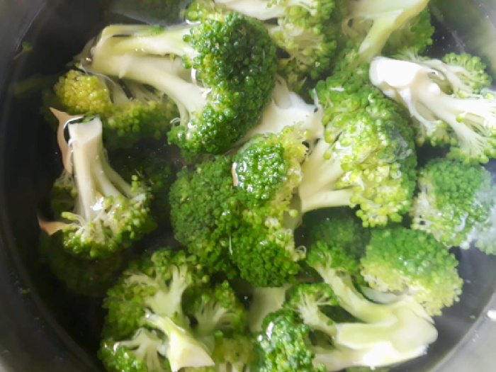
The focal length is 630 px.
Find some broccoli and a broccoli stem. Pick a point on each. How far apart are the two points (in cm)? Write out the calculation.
Broccoli: pixel (201, 77), depth ≈ 21.8 cm
Broccoli stem: pixel (152, 77), depth ≈ 23.1 cm
Offset across the image ≈ 1.9 cm
Depth offset = 23.1 - 21.8 = 1.3 cm
Total distance = √(offset across the image² + depth offset²) = √(1.9² + 1.3²) = 2.3 cm
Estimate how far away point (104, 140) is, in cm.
23.0
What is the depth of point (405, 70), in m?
0.217
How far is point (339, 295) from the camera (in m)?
0.226
